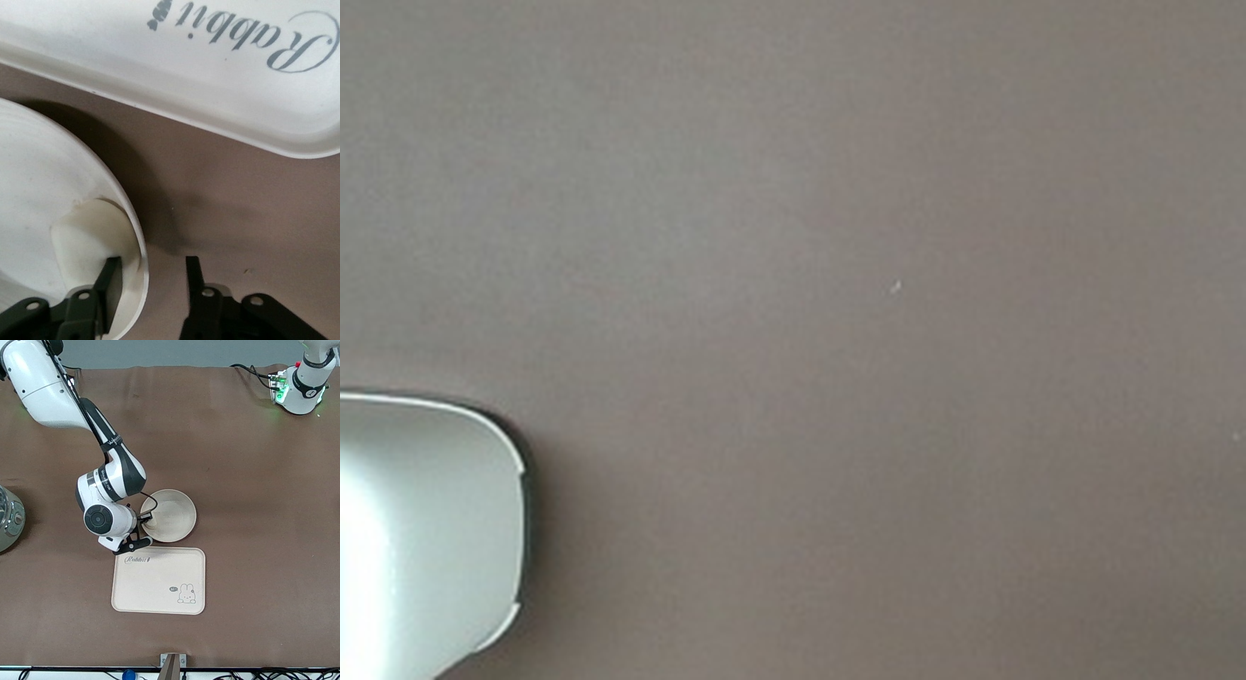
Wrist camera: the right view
Euclidean distance the spot at column 1131, row 127 to the spot at column 742, row 231 (centimetres) = 21.1
the spot at column 1131, row 127 distance from viewpoint (centimetres) = 61.2
camera range to the spot at column 742, row 231 (centimetres) = 63.6
the spot at column 1161, row 391 distance to camera (centimetres) = 61.2
closest to lens, the spot at column 417, row 464 or the spot at column 497, row 142 = spot at column 417, row 464
the spot at column 417, row 464 to the spot at column 724, row 210 dist (centimetres) = 20.3
